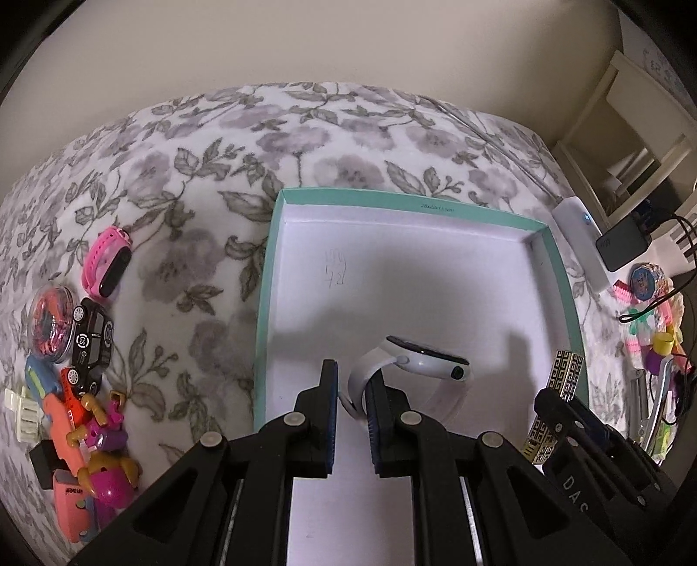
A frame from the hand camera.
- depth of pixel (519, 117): 32.0 cm
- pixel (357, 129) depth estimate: 24.1 cm
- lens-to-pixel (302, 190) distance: 16.5 cm
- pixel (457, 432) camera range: 14.8 cm
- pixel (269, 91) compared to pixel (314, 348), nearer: pixel (314, 348)
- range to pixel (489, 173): 24.4 cm
